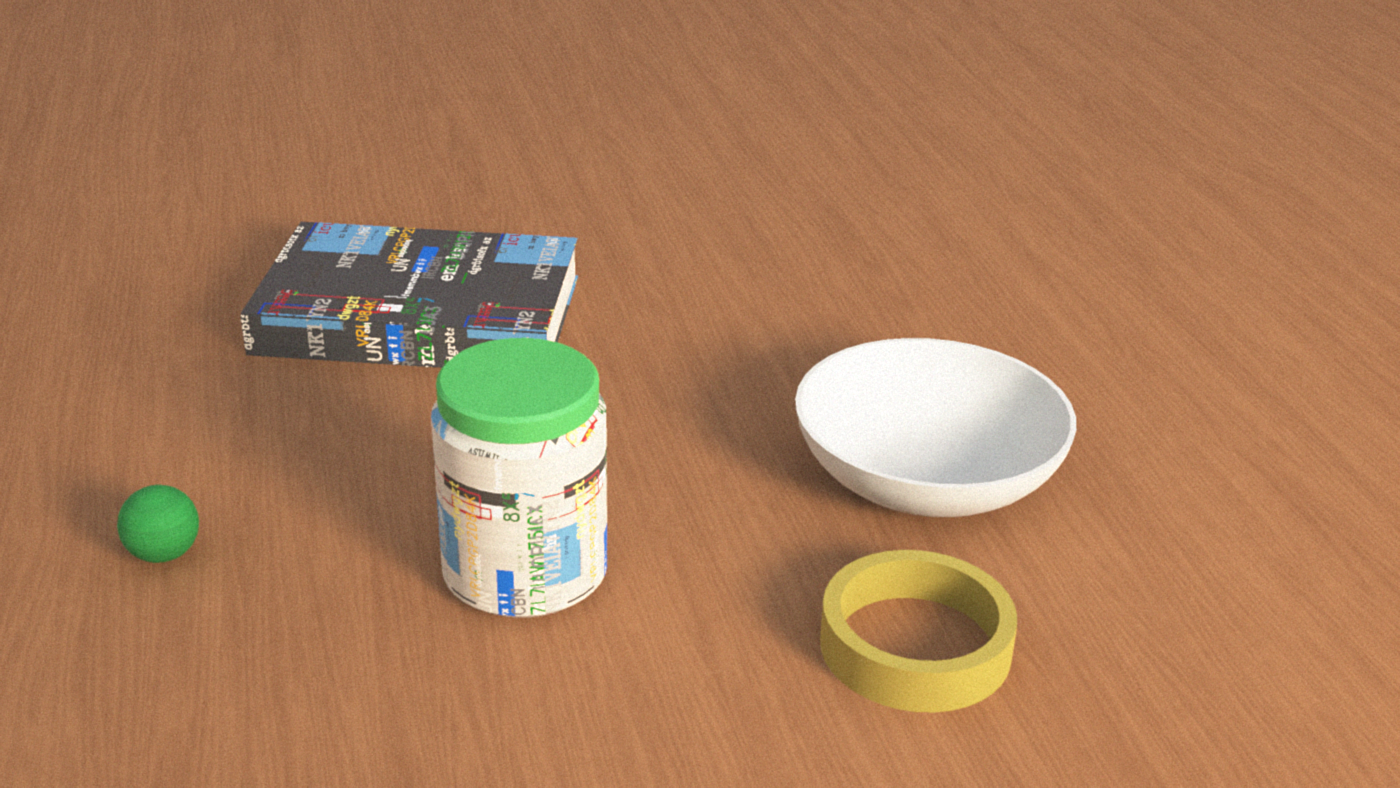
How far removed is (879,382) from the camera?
0.978m

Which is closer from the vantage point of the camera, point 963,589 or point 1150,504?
point 963,589

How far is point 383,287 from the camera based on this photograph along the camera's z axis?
105.1 cm

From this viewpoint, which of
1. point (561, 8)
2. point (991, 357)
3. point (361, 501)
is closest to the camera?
point (361, 501)

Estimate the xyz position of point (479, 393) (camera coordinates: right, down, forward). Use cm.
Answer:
(-10.3, 0.0, 77.9)

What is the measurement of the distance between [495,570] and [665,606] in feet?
0.295

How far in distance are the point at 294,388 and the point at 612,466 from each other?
20.9 cm

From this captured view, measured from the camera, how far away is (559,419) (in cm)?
76.9

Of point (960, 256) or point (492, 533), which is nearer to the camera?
point (492, 533)

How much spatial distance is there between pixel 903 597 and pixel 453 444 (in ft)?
0.793

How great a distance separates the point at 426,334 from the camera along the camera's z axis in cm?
101.5

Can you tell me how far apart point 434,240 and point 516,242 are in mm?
54

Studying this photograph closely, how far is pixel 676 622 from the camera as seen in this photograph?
0.825 meters

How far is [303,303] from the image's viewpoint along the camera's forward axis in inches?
40.58

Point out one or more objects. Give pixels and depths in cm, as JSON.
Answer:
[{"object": "bowl", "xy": [934, 425], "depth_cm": 97.3}, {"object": "book", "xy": [406, 293], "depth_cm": 104.5}]

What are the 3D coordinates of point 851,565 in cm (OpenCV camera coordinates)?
(7.5, 8.5, 82.8)

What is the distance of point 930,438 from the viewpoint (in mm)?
964

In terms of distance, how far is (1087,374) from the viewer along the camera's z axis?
1.038 metres
